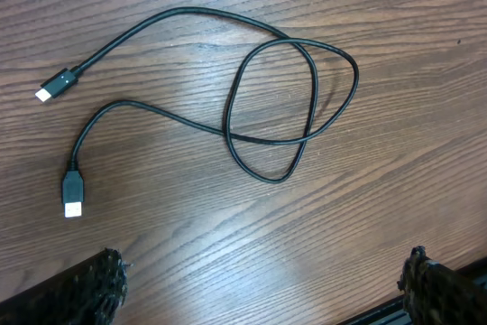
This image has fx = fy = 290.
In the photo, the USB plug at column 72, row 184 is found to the left of the gripper.
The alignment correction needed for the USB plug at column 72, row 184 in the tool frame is 16.0 centimeters left and 4.9 centimeters down.
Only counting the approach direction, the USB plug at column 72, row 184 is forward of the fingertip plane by 13.6 centimeters.
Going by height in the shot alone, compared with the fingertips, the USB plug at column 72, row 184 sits higher.
